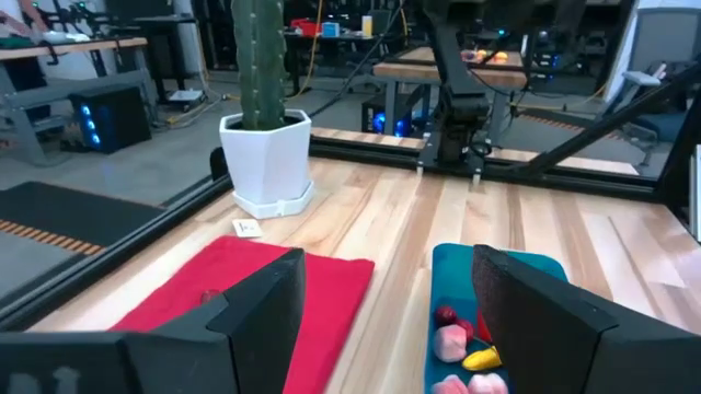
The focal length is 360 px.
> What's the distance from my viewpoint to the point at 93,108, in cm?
about 277.1cm
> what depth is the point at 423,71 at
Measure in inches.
about 75.3in
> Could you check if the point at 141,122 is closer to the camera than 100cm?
no
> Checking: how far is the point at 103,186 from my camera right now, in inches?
about 94.7in
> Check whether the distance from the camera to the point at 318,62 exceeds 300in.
no
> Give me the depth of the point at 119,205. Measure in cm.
about 219.9cm
